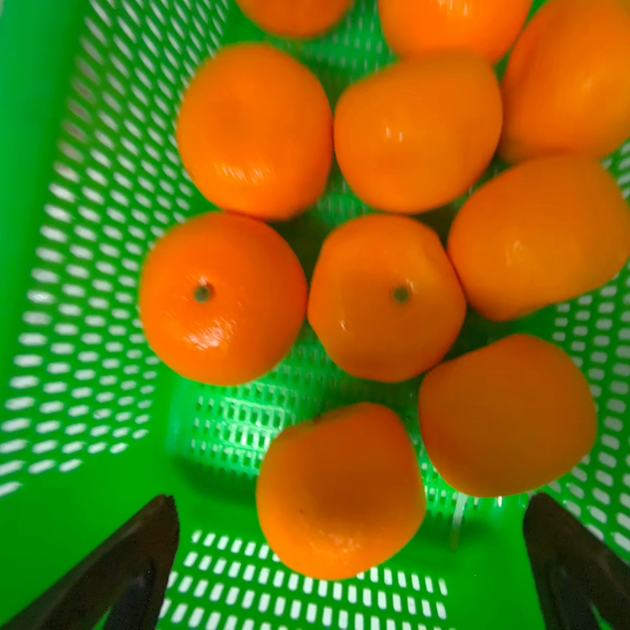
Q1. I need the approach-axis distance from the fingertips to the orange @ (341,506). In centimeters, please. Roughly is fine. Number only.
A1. 3

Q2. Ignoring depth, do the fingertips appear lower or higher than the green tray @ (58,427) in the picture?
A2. lower

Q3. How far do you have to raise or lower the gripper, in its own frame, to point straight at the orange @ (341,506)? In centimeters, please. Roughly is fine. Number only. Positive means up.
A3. -4

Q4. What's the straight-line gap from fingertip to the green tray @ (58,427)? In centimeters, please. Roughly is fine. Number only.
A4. 13

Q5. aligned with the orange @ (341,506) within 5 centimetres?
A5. yes

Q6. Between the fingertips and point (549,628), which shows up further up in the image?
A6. the fingertips

